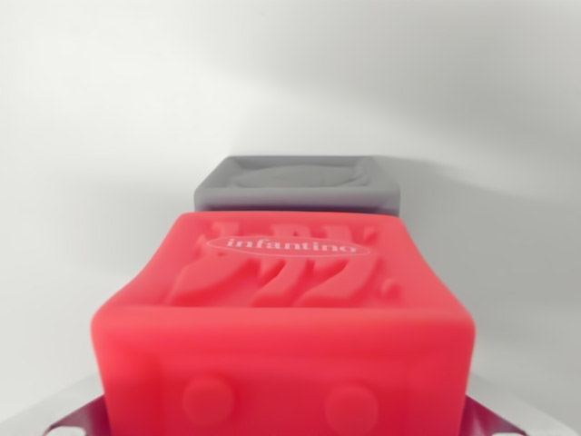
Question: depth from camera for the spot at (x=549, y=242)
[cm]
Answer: It's 17.6 centimeters away.

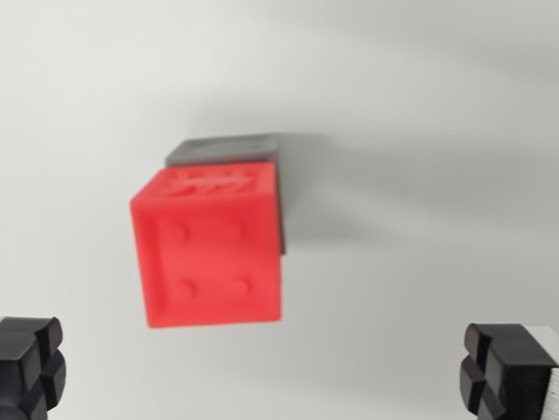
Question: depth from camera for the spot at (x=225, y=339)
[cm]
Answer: It's 32.1 centimeters away.

